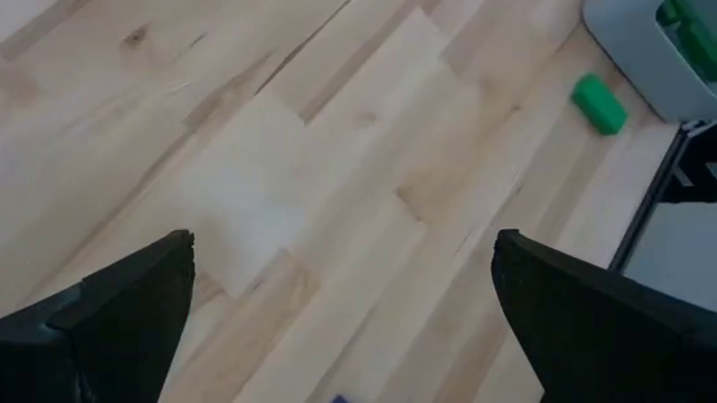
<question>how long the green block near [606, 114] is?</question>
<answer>around 65 mm</answer>
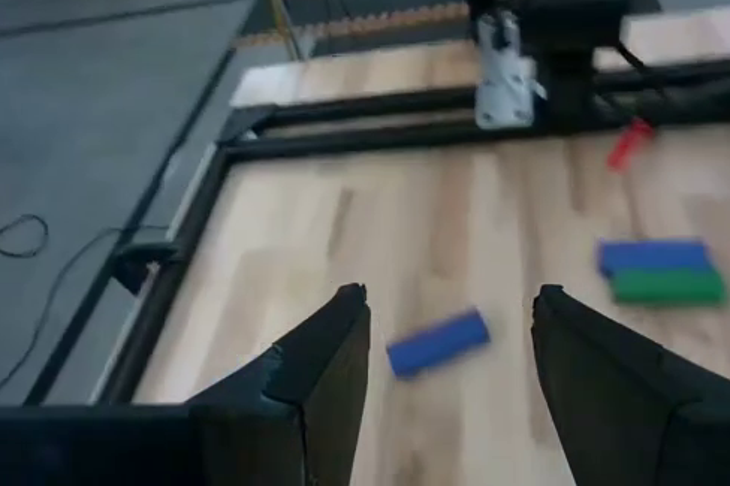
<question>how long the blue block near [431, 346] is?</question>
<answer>around 75 mm</answer>
